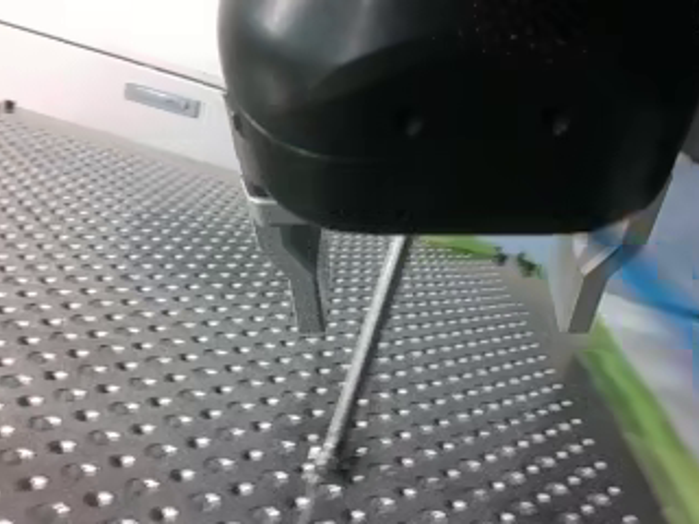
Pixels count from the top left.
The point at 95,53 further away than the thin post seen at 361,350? yes
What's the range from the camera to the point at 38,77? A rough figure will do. 1104 mm
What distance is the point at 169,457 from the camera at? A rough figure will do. 233 mm
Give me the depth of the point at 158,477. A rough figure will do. 222 mm
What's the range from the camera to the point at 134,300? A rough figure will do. 341 mm
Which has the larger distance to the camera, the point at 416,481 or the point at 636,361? the point at 636,361
